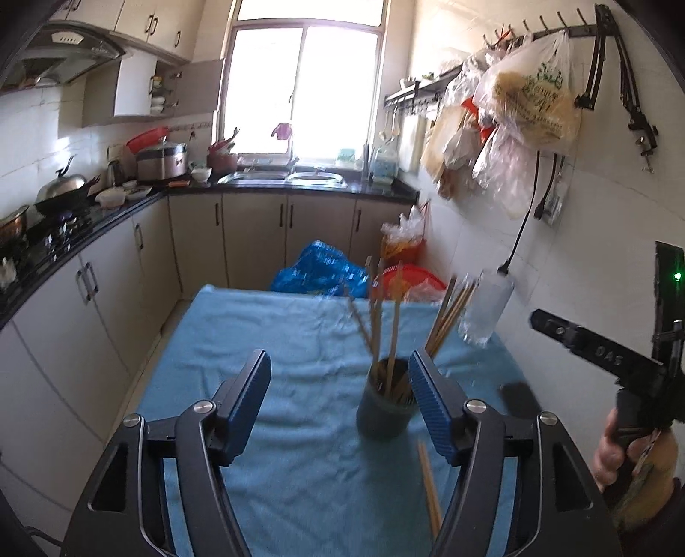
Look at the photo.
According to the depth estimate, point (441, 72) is 0.74 m from the camera.
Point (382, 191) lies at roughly 1.44 m from the camera.
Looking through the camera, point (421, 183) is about 1.33 m away.
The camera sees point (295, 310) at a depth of 0.55 m.
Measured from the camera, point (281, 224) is 1.40 m away.
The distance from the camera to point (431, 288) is 0.96 m.
